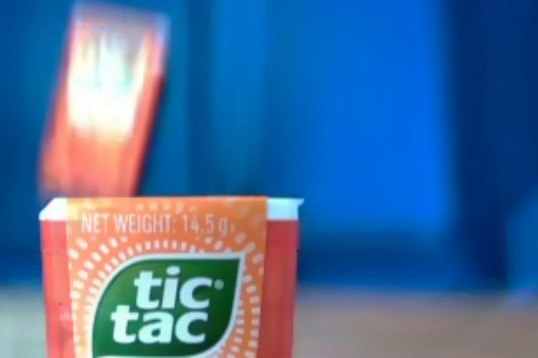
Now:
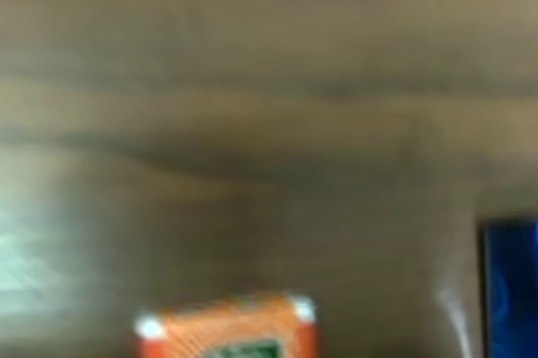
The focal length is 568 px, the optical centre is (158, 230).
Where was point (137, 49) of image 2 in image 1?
out of view
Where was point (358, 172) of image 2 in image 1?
out of view
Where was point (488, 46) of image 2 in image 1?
out of view
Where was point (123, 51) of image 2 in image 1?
out of view
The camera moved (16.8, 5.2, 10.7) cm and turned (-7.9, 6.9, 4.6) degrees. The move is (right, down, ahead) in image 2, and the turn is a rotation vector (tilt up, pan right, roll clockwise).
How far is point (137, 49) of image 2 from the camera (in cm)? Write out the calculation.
Match in image 1: out of view, so can't triangulate
Depth by eye ≈ 14.0 cm
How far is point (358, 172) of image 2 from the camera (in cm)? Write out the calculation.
Match in image 1: out of view, so can't triangulate
Depth by eye ≈ 14.6 cm
